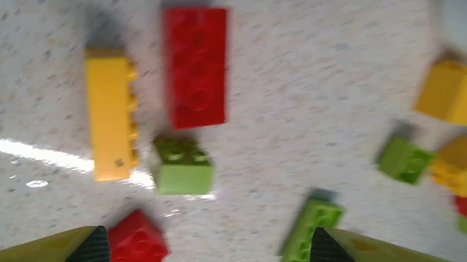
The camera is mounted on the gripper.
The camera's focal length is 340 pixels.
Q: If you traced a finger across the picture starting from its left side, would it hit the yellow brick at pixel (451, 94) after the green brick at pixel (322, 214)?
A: Yes.
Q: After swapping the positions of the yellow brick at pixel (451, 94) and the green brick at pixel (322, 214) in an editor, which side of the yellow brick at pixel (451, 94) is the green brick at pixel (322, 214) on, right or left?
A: Right.
